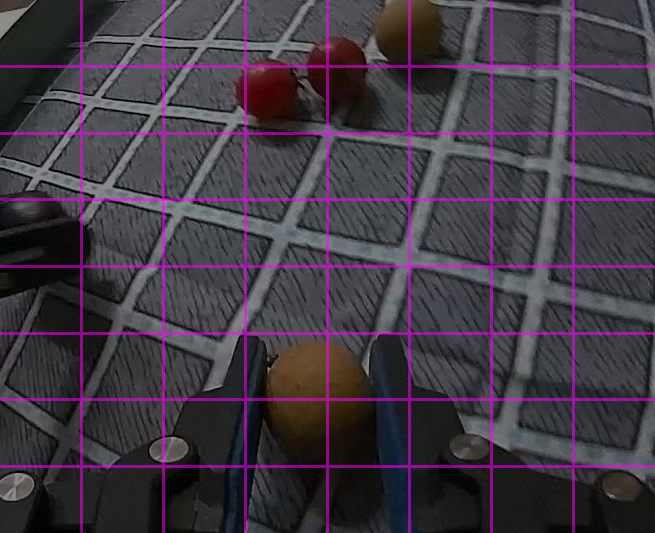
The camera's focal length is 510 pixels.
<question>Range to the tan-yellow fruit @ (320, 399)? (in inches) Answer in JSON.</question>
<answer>{"result_in": 4.1}</answer>
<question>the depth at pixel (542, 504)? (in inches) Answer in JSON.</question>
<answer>{"result_in": 2.7}</answer>
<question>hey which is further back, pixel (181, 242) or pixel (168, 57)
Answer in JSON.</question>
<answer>{"result": "pixel (168, 57)"}</answer>
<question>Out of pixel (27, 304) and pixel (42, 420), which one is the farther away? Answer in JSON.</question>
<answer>{"result": "pixel (27, 304)"}</answer>
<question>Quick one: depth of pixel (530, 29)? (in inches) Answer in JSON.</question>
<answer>{"result_in": 7.2}</answer>
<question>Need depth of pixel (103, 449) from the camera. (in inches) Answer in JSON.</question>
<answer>{"result_in": 5.3}</answer>
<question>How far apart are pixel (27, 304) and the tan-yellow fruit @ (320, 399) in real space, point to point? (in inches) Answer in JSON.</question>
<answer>{"result_in": 4.9}</answer>
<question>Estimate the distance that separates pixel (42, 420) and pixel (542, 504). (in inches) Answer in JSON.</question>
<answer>{"result_in": 5.7}</answer>
